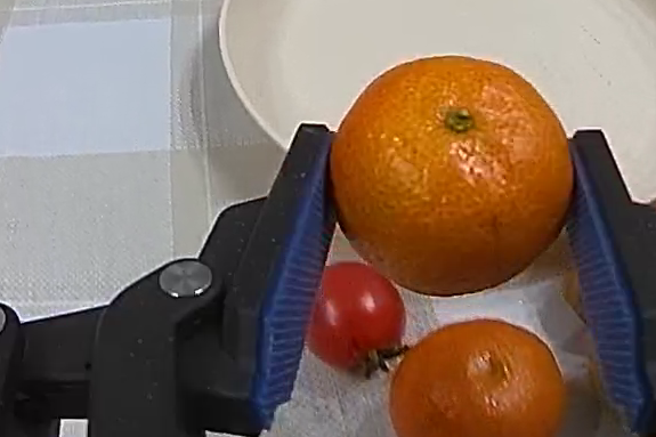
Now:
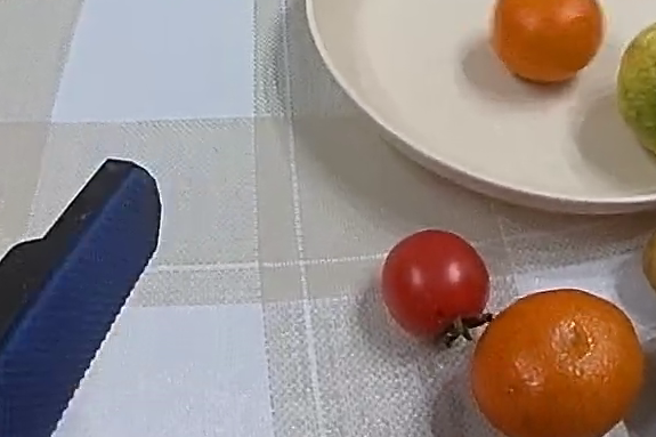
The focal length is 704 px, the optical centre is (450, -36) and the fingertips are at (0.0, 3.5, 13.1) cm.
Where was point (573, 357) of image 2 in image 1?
[489, 386]
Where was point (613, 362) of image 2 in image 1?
[531, 391]
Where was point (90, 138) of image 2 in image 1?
[11, 172]
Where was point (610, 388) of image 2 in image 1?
[529, 417]
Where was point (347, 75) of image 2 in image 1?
[260, 106]
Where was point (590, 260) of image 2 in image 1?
[511, 288]
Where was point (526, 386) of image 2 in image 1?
[443, 416]
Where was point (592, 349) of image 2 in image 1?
[509, 379]
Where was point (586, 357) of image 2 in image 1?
[503, 387]
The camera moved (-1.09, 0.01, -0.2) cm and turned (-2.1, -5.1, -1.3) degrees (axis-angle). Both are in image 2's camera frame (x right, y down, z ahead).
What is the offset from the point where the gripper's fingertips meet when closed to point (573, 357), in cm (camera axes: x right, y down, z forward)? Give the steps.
Match in image 1: (489, 386)
Lens distortion: too large to triangulate
Depth by eye ≈ 18.0 cm
Right of the camera ≈ 3.6 cm
Down from the camera ≈ 11.5 cm
Offset = (right, down, depth) - fingertips = (3.6, 11.5, 18.0) - (0.0, 3.5, 13.1) = (3.6, 8.0, 4.9) cm
Between the fingers? no
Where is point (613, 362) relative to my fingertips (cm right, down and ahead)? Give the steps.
Match in image 1: (531, 391)
Lens distortion: too large to triangulate
Depth by eye ≈ 18.1 cm
Right of the camera ≈ 4.8 cm
Down from the camera ≈ 11.9 cm
Offset = (right, down, depth) - fingertips = (4.8, 11.9, 18.1) - (0.0, 3.5, 13.1) = (4.8, 8.4, 5.0) cm
Between the fingers? no
